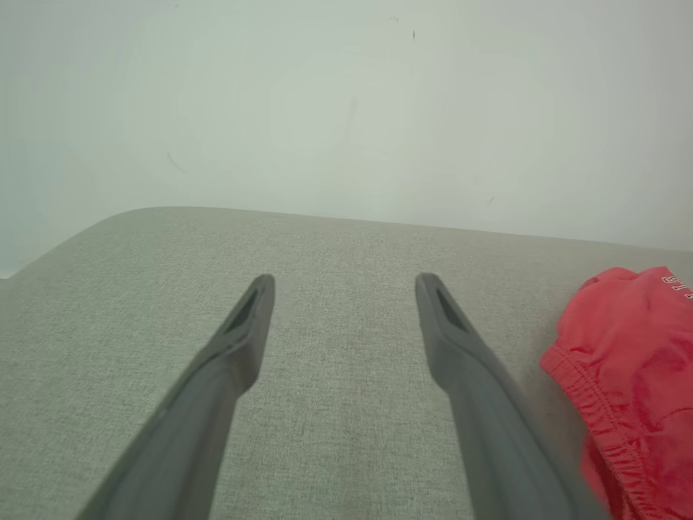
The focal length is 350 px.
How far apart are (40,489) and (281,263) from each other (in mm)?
242

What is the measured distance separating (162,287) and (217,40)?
448 millimetres

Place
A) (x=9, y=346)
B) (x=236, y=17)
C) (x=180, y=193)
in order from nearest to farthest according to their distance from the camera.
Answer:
(x=9, y=346) < (x=236, y=17) < (x=180, y=193)

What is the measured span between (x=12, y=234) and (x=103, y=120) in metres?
0.361

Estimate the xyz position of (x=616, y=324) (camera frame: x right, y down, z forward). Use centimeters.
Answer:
(18.1, 4.3, 23.2)

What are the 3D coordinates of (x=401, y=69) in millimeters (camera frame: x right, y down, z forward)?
(87, -303, 567)

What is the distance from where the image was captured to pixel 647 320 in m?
0.237

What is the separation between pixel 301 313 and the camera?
29.1 centimetres

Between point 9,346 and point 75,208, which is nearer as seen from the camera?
point 9,346

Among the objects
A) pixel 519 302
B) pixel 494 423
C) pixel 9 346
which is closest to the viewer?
pixel 494 423

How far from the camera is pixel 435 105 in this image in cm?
59.0

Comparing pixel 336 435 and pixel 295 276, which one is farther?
pixel 295 276

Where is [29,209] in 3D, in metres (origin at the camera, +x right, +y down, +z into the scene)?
(-0.654, -0.105, 0.690)

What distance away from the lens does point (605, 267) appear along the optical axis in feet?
1.360

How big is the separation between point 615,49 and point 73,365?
31.35 inches

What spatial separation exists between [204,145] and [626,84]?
714 millimetres

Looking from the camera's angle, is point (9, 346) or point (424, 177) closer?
point (9, 346)

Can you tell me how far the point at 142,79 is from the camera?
58.2 cm

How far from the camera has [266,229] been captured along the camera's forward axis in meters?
0.434

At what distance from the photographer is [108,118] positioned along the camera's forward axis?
24.02 inches

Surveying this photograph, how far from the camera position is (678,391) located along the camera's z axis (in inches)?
7.70

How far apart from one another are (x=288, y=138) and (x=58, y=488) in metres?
0.561

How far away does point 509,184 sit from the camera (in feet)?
2.114
